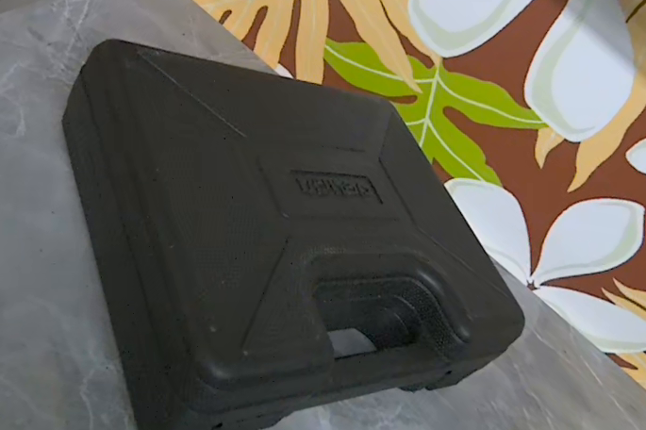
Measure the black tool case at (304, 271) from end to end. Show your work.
True span ≈ 18.0 cm
Opposite edges: (255, 70), (336, 400)
Span in the image = √((336 − 255)² + (400 − 70)²) = 340 px
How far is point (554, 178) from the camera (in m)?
0.526
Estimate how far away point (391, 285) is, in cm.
34.0
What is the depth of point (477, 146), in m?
0.536
